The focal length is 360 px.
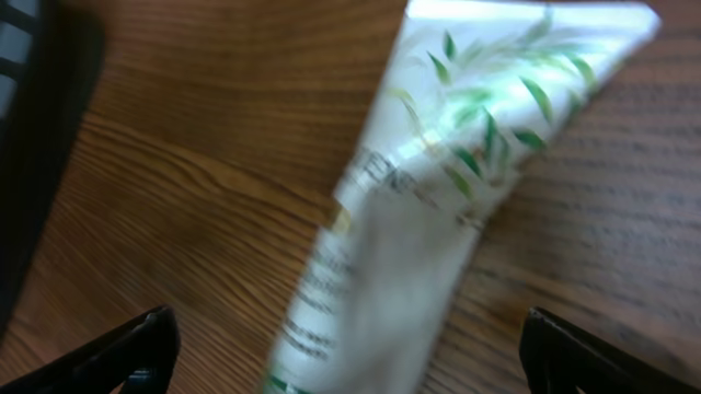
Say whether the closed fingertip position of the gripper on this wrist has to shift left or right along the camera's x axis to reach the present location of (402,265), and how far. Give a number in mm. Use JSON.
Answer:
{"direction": "right", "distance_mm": 19}

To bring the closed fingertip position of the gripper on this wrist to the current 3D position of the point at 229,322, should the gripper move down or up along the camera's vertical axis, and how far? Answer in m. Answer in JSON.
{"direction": "down", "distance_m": 0.029}

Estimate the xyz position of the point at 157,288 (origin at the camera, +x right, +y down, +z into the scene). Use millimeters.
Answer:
(-111, 54, 206)

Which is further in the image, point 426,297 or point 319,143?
point 319,143

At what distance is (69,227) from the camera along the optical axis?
0.258 metres

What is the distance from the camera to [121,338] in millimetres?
73

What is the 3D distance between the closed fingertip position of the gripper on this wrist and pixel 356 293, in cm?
1.3

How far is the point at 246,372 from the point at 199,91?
0.524ft

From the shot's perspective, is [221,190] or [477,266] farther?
[221,190]

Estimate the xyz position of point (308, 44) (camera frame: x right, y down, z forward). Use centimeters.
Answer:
(-2.0, -7.7, 18.1)

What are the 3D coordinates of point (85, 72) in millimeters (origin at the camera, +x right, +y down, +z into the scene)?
(-202, -95, 272)

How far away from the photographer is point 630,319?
10.8 centimetres

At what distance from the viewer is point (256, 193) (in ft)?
0.598

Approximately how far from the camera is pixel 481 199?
0.125 m

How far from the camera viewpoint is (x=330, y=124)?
0.551 ft

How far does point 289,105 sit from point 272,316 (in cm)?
10.4

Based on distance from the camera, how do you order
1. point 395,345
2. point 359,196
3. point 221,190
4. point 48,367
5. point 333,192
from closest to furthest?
point 48,367, point 359,196, point 395,345, point 333,192, point 221,190

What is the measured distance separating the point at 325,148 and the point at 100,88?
0.212m

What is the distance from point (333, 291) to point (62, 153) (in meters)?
0.284

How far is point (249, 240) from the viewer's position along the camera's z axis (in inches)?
7.09

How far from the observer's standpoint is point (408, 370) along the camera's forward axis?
0.125 meters

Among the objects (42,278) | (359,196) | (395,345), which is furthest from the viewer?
(42,278)

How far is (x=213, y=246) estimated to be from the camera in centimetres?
19.0

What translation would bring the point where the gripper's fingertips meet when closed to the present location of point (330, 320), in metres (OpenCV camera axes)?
(-0.005, 0.000, 0.006)

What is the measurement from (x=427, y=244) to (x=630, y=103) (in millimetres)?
81

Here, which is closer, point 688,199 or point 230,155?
point 688,199

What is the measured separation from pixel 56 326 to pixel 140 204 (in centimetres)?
11.6
